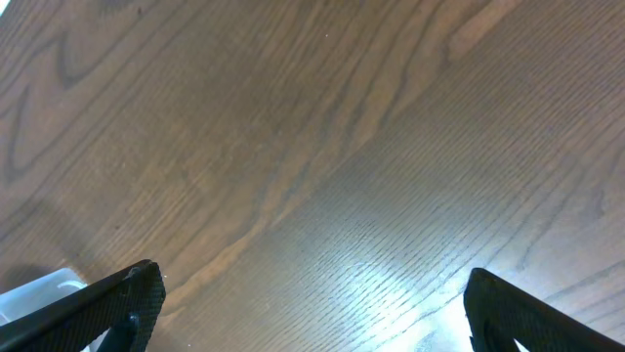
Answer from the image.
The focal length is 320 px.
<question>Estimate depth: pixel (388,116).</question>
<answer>About 28 centimeters.</answer>
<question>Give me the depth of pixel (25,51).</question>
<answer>About 33 centimeters.</answer>
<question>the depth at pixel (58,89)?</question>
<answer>About 33 centimeters.</answer>
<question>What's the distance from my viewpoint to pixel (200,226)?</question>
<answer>About 33 centimeters.</answer>
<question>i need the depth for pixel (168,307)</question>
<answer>About 35 centimeters.</answer>
